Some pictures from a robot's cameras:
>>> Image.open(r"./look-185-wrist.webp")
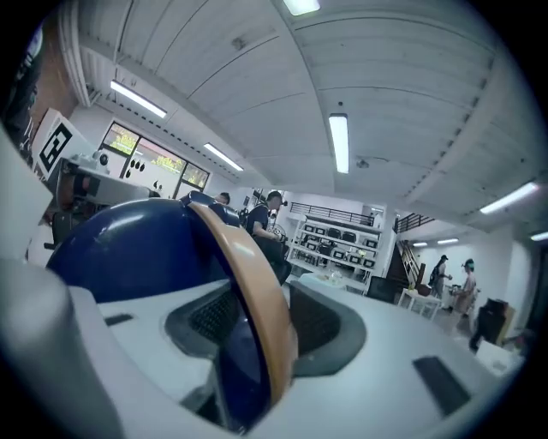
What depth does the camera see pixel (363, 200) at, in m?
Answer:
2.76
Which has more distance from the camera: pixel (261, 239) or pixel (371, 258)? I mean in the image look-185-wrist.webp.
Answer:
pixel (371, 258)
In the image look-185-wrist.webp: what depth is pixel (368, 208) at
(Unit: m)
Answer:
6.52
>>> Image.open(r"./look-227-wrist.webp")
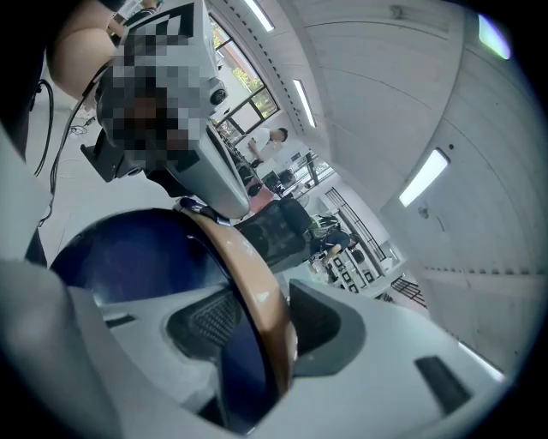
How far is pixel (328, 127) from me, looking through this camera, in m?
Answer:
2.35
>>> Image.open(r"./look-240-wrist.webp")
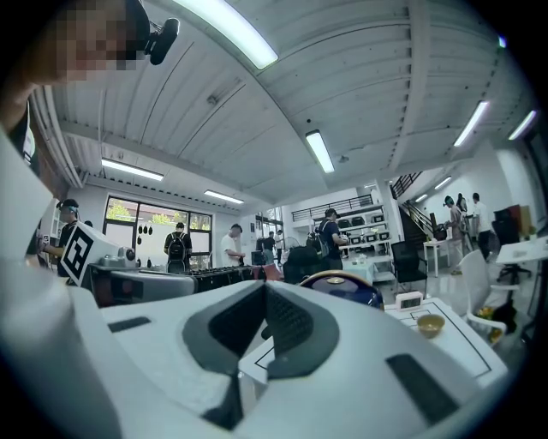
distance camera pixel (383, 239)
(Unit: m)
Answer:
2.25
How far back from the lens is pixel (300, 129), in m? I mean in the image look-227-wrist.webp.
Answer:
3.98
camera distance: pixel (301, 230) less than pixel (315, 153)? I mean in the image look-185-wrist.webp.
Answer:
No
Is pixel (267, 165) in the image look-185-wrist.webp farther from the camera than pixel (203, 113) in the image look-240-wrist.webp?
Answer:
Yes
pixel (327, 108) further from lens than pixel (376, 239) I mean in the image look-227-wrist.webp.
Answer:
No
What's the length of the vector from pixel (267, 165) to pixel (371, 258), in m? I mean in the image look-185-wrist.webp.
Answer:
3.20
